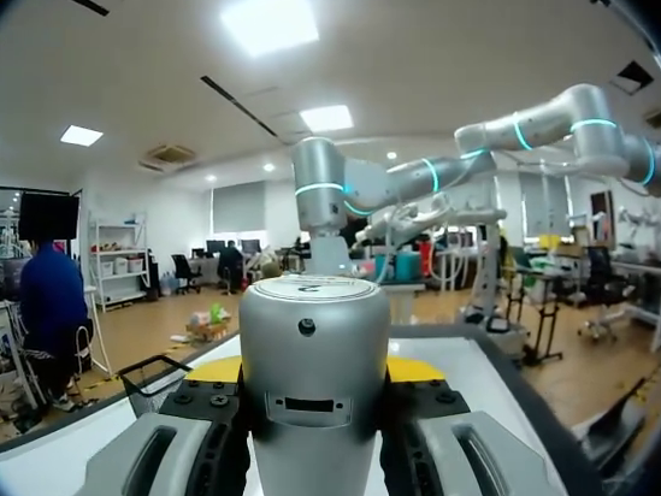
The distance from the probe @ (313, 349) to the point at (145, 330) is 343.9 centimetres.
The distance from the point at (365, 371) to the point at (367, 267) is 176.1 centimetres.
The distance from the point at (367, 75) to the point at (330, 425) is 274.9 centimetres.
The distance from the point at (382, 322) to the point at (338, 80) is 275.1 centimetres.
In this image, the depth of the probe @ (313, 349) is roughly 6.8 centimetres.
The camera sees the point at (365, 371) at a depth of 7.3 centimetres.
